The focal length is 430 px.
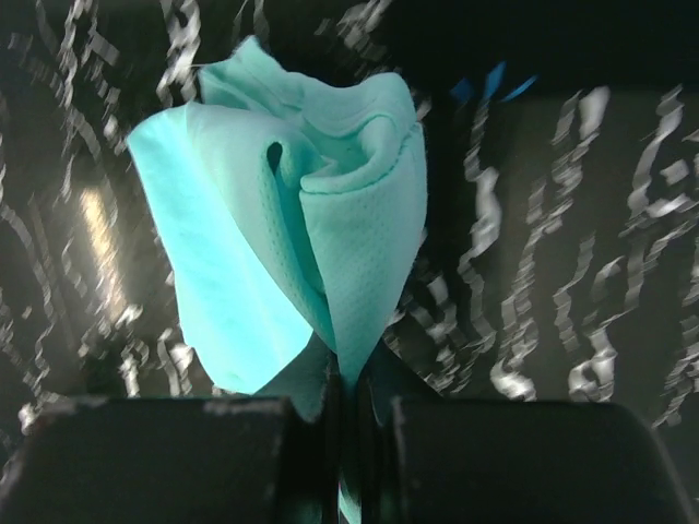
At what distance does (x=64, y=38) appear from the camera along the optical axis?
0.831 ft

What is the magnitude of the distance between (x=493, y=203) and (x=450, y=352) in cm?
10.8

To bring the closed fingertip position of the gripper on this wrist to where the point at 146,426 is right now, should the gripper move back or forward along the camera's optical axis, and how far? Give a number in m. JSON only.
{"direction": "back", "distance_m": 0.116}

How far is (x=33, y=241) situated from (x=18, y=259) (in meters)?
0.021

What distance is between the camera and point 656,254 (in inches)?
10.59

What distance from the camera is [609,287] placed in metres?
0.279

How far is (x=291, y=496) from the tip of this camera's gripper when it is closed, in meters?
0.106

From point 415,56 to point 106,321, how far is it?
0.283 meters

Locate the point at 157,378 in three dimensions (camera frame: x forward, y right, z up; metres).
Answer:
(0.331, -0.153, -0.087)

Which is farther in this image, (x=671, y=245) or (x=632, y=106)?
(x=671, y=245)

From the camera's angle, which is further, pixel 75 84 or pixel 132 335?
pixel 132 335

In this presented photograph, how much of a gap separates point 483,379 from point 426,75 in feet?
0.684

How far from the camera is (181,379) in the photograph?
12.97 inches

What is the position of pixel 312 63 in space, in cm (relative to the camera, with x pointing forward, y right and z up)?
(24.8, -2.4, 11.8)

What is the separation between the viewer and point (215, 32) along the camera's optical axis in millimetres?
246

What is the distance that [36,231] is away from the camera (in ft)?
0.974

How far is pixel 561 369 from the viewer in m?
0.302

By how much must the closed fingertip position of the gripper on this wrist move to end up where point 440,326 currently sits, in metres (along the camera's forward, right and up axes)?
(0.148, 0.062, -0.023)

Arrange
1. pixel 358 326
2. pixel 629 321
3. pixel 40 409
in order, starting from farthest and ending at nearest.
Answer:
pixel 40 409, pixel 629 321, pixel 358 326

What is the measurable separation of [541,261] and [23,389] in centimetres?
41.1

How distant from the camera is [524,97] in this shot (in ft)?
0.803

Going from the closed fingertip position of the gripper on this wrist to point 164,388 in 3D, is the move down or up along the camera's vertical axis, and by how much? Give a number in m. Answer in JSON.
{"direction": "down", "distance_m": 0.076}

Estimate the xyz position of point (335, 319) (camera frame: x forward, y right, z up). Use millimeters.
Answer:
(106, -4, -13)

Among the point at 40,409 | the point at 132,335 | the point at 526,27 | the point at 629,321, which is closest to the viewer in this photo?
the point at 526,27

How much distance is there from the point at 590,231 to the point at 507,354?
9.9cm

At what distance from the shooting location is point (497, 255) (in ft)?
0.910

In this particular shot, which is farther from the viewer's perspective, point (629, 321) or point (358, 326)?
point (629, 321)
